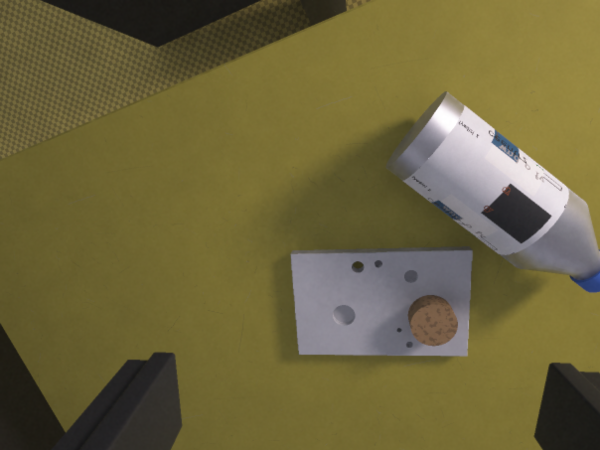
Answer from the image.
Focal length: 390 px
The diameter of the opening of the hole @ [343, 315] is 0.8 in.
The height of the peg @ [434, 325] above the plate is 0.7 in.
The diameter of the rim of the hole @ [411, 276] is 0.5 in.
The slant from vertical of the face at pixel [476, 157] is 76 deg.
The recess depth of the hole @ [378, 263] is 0.2 in.
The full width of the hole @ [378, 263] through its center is 0.3 in.
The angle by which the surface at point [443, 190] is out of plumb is 51 deg.
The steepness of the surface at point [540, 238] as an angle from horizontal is 13 deg.
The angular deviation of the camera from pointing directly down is 16 deg.
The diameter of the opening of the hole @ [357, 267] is 0.4 in.
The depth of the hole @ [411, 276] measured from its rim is 0.3 in.
